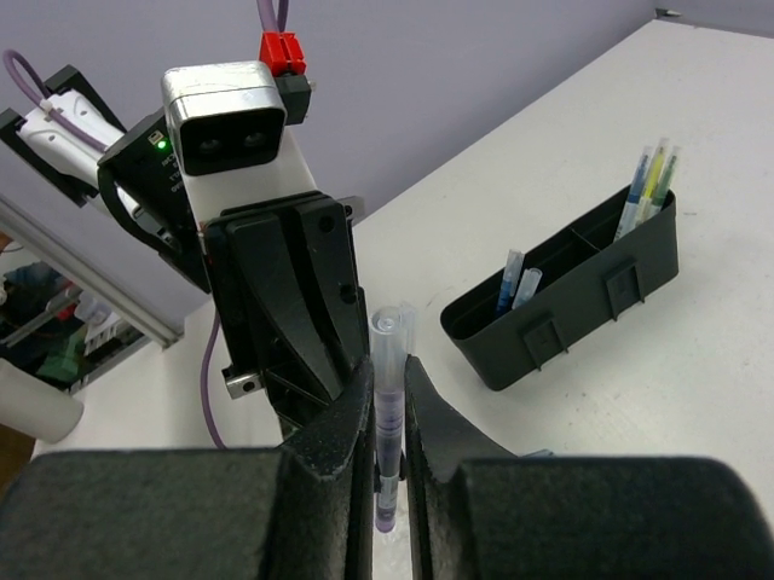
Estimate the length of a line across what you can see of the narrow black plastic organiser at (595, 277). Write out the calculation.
True span ≈ 22.6 cm
Opposite edges: (464, 356), (673, 218)
Span in pixels = sqrt((673 - 464)^2 + (356 - 218)^2) = 250 px
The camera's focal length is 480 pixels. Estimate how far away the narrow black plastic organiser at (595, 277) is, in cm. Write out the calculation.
Distance = focal length * true span / span in pixels = 480 * 22.6 / 250 = 43.4 cm
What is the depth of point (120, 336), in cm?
106.0
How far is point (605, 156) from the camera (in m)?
0.64
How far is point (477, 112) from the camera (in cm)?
82.2
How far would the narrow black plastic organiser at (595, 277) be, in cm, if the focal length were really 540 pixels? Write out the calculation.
Distance = focal length * true span / span in pixels = 540 * 22.6 / 250 = 48.8 cm
